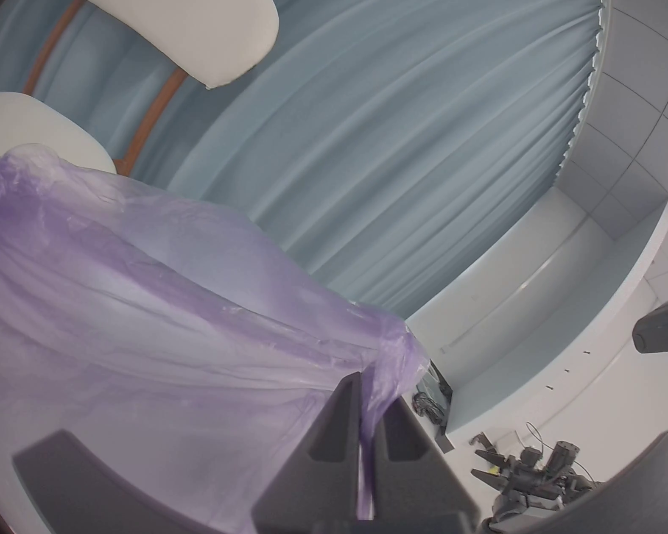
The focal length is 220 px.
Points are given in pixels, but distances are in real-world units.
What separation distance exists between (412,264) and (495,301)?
1.490 metres

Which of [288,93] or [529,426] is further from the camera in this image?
[529,426]

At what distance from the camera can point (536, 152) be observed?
100.8 centimetres

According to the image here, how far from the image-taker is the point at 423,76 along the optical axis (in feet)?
1.543

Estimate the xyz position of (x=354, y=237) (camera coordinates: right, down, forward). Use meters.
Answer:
(0.083, -0.119, 0.882)

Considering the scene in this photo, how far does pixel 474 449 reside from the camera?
1506 millimetres

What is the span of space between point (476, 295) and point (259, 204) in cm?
243.9

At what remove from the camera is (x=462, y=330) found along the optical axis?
2161 mm

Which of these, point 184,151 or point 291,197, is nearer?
point 184,151

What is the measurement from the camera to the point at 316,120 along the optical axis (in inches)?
17.29

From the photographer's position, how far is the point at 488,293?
2.074m

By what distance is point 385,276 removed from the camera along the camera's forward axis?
1.293 m

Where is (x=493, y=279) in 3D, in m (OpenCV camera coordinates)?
(1.765, 0.144, 2.060)

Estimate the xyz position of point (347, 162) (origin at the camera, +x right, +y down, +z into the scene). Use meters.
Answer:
(0.034, -0.295, 0.586)

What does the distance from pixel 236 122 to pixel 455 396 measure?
263.5 cm

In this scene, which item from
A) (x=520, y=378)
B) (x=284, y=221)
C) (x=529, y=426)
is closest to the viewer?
(x=284, y=221)

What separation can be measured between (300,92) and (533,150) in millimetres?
1518

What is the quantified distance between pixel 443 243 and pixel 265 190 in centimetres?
121.4

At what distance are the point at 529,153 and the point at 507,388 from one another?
164.1 cm

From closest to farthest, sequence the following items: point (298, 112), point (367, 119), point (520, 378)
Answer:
1. point (298, 112)
2. point (367, 119)
3. point (520, 378)

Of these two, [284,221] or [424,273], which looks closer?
[284,221]

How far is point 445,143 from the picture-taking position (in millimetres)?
677

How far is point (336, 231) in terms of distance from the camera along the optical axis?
31.38 inches
